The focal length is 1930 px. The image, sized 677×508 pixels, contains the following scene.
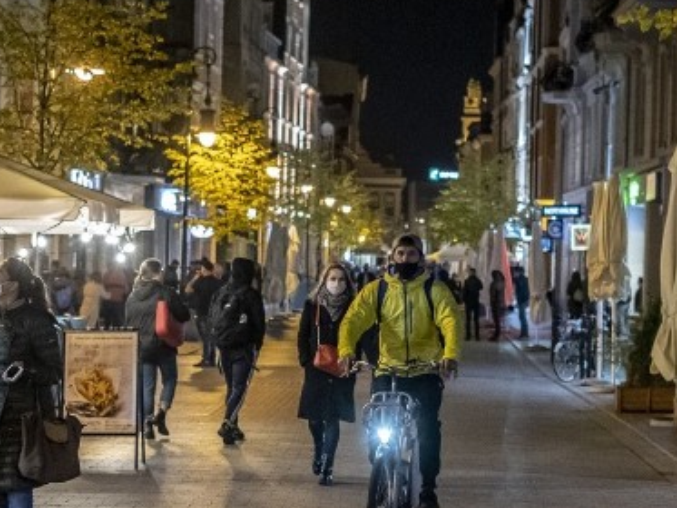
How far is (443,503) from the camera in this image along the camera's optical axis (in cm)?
1430

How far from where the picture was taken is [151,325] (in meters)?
18.8

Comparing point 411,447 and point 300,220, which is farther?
point 300,220

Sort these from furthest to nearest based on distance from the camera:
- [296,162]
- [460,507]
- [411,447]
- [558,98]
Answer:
1. [296,162]
2. [558,98]
3. [460,507]
4. [411,447]

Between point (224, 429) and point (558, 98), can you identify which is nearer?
point (224, 429)

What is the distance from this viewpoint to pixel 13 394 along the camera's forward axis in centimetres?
1007

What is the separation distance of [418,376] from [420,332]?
0.27m

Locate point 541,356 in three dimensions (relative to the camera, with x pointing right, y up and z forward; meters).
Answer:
(4.13, -2.09, 39.29)

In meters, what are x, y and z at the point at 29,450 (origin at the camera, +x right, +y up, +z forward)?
(-1.60, -1.02, 10.01)

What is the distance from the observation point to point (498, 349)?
43.2m

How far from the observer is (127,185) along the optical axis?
55.8 metres

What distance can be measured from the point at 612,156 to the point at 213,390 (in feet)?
92.3

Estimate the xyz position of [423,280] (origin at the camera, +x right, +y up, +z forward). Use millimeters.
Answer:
(529, -163, 11976)

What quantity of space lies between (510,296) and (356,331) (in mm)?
45488

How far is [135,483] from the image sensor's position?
15.2m

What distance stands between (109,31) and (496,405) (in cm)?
947

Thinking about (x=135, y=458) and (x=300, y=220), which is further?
(x=300, y=220)

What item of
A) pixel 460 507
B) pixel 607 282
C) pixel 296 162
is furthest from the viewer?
pixel 296 162

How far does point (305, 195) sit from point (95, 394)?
192 feet

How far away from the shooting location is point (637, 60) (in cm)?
4824

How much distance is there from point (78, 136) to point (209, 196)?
19327mm

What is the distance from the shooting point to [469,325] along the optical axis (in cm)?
4942

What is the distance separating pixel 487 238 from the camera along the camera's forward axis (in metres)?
55.1
